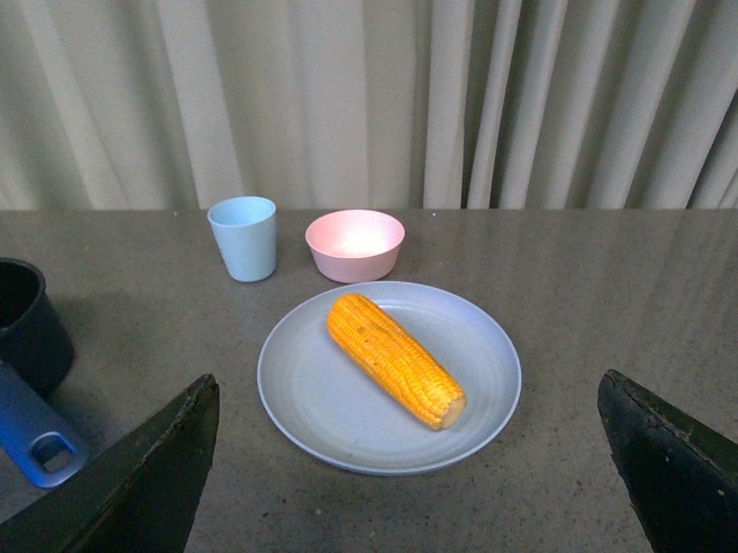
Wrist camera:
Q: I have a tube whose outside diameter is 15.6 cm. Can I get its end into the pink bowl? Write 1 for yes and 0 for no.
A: 0
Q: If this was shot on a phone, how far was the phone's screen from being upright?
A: 33 degrees
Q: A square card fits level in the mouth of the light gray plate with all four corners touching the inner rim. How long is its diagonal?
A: 21.3 cm
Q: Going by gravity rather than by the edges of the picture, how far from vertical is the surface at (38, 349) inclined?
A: 6 degrees
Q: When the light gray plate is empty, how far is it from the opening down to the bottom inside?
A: 2.4 cm
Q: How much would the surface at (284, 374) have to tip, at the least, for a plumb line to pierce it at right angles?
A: 33 degrees
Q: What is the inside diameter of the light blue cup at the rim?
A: 7.0 cm
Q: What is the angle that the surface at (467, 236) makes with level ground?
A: 0 degrees
